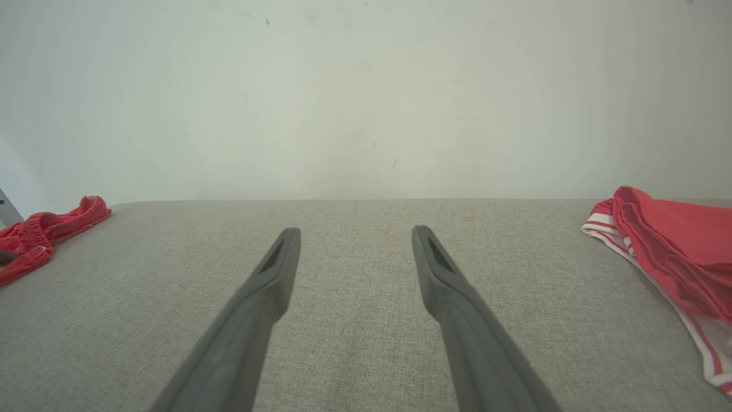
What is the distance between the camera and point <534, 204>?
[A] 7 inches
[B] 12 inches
B
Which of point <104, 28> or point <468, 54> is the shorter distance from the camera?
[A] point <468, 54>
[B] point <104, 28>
A
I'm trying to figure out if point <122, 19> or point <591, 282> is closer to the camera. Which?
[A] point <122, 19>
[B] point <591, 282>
B
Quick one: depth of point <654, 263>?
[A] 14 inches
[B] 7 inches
B
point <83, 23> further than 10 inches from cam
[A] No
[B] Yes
B
